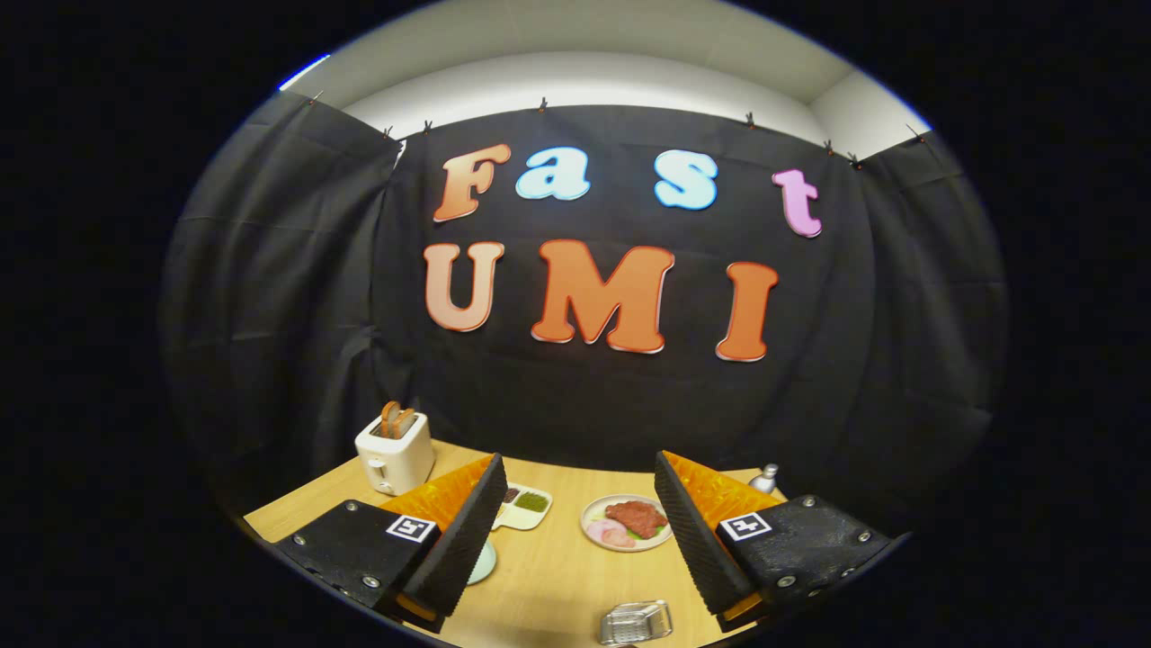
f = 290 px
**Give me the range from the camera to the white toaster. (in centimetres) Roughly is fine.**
44

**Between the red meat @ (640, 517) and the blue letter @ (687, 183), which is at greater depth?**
blue letter

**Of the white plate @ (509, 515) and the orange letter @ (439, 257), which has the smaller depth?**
white plate

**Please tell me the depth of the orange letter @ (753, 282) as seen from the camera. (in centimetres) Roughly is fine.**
70

